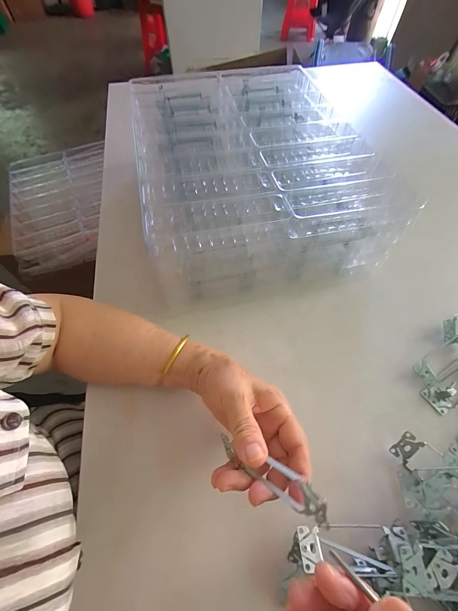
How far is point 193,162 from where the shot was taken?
40.2 centimetres

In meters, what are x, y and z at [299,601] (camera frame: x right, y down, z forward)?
(0.044, 0.185, 0.163)

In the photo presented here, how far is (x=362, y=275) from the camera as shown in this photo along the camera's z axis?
0.430 m

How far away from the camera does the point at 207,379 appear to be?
0.898ft

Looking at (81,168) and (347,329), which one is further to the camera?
(81,168)

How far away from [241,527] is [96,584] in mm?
149

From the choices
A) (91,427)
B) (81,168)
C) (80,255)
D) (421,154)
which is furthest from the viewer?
(81,168)

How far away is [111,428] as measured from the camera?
32.9 cm

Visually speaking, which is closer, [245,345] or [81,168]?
[245,345]

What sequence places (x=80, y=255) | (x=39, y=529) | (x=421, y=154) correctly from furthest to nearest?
(x=80, y=255) → (x=421, y=154) → (x=39, y=529)

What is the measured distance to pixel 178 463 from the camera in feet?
1.049

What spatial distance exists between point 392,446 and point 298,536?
0.147 meters

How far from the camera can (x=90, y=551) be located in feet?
0.875

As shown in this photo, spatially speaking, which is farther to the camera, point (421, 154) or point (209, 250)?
point (421, 154)

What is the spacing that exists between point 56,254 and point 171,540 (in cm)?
67.8

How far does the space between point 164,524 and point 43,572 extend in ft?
0.435

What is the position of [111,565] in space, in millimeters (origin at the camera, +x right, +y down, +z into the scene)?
(-118, 262, 263)

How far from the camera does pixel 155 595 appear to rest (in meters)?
0.251

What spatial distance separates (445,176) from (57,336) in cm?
78.5

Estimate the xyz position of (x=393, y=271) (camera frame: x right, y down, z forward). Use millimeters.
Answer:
(275, -56, 435)

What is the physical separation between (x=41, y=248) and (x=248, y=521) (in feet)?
2.465

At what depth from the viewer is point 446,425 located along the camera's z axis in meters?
0.318

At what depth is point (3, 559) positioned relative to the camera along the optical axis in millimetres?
168
